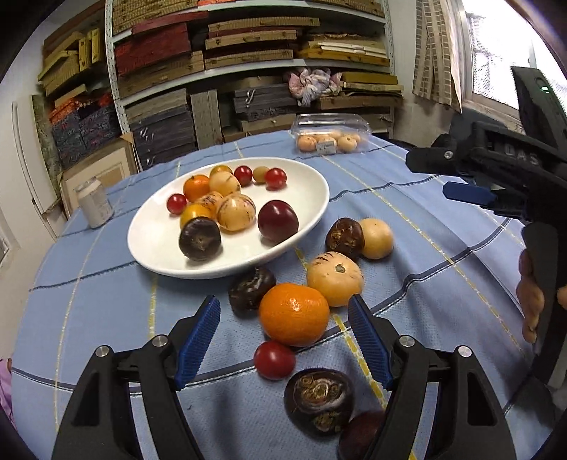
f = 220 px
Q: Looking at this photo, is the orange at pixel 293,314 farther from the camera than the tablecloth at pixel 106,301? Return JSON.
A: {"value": false}
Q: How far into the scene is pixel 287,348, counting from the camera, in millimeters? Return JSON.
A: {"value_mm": 129}
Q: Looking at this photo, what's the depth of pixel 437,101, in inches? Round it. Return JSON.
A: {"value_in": 37}
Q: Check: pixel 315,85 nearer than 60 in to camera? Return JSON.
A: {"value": true}
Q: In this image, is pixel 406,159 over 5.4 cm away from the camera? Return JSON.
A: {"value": true}
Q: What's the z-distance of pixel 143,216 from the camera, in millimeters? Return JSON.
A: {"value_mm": 253}
